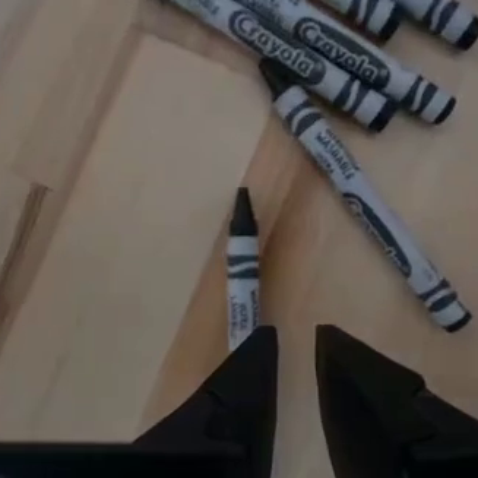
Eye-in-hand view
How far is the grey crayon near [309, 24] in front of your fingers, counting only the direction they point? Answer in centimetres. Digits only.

4.7

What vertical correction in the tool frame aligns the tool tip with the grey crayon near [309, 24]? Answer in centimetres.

7.4 up

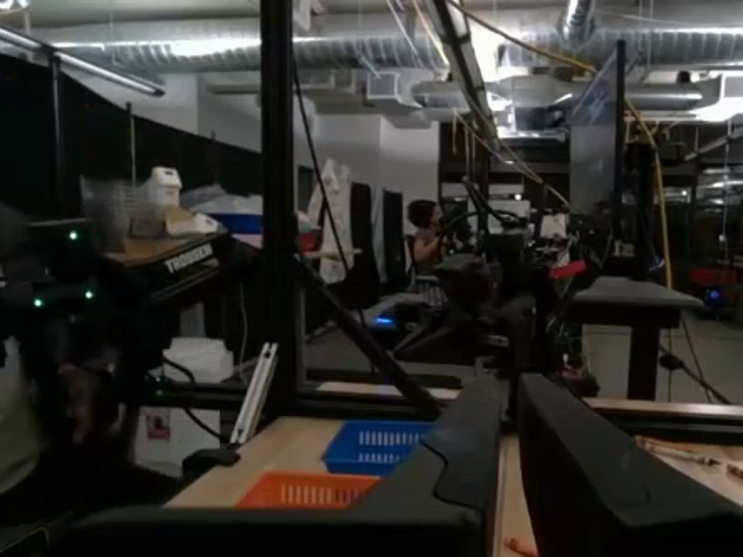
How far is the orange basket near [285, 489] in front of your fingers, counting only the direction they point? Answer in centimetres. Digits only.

30.1

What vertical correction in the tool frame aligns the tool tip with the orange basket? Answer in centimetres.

27.0 down

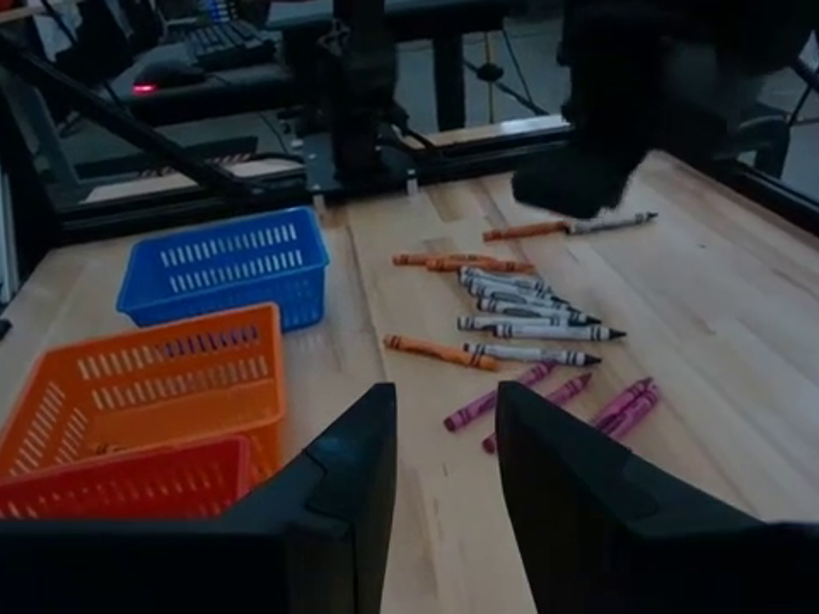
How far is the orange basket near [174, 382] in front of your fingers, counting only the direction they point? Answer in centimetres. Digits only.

23.8

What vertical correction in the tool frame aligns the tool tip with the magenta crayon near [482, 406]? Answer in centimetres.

12.3 down

